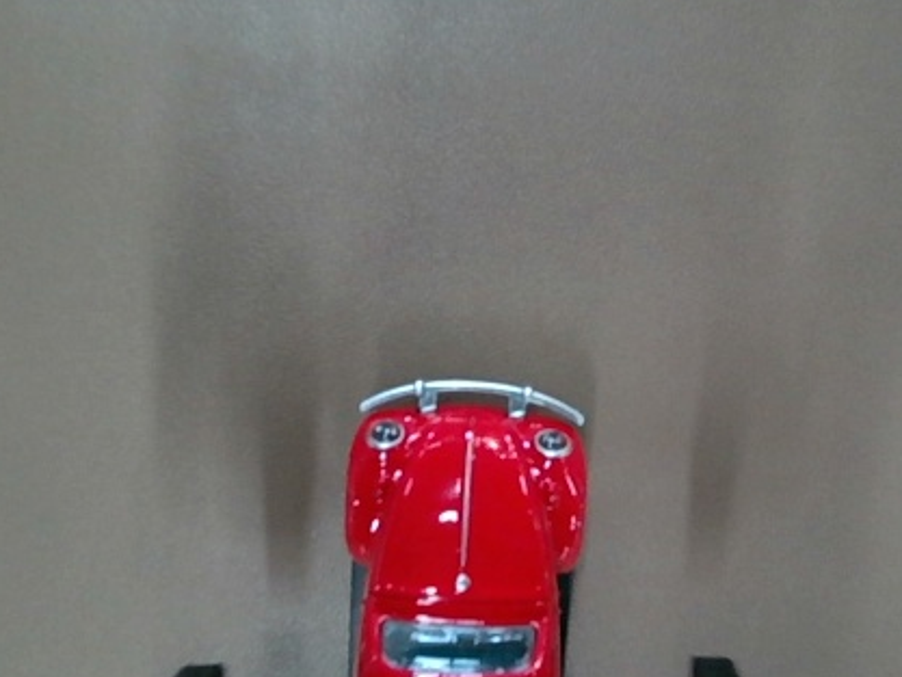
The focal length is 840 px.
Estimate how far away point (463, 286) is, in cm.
16.4
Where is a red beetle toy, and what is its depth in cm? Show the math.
Position in the image: (459, 617)
Opposite edges: (354, 627), (562, 635)
Span in pixels = √((562 − 354)² + (635 − 627)²) = 208 px
Actual span ≈ 3.6 cm
Depth = focal length × actual span / span in pixels = 840 × 3.6 / 208 = 14.5 cm
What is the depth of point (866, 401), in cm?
17.2
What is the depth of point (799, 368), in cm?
17.1
